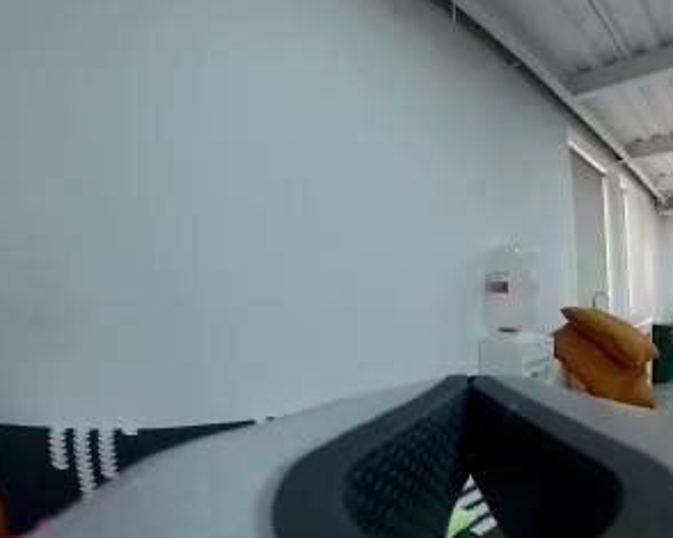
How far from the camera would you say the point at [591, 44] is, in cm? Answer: The depth is 154.9 cm.
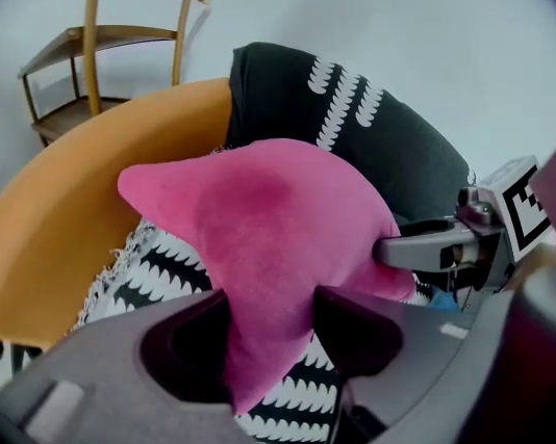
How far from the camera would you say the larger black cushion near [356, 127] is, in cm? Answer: The depth is 31.8 cm.
